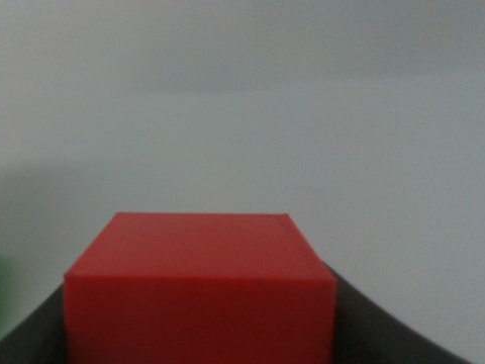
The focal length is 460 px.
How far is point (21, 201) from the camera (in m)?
0.236
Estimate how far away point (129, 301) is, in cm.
9.3
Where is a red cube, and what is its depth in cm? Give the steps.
Location: (199, 288)
Edges: (64, 288), (334, 288)
Size in the image = 334 − 64 = 270 px
Real size ≈ 5.7 cm
Depth = focal length × real size ÷ size in the image = 460 × 5.7 ÷ 270 = 9.7 cm
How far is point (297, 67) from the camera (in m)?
0.225
